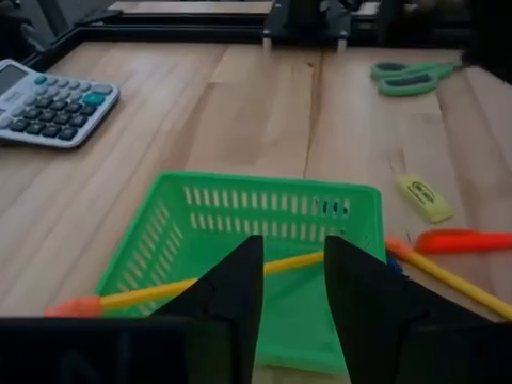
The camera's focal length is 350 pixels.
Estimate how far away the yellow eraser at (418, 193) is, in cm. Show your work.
True span ≈ 5.3 cm
Endpoints: (400, 175), (445, 220)
Span in the image = sqrt((445 - 400)^2 + (220 - 175)^2) = 64 px
Distance from the camera = focal length * true span / span in the image = 350 * 5.3 / 64 = 29.0 cm
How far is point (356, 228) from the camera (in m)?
0.231
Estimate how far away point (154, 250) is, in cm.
22.7
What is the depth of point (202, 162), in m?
0.332
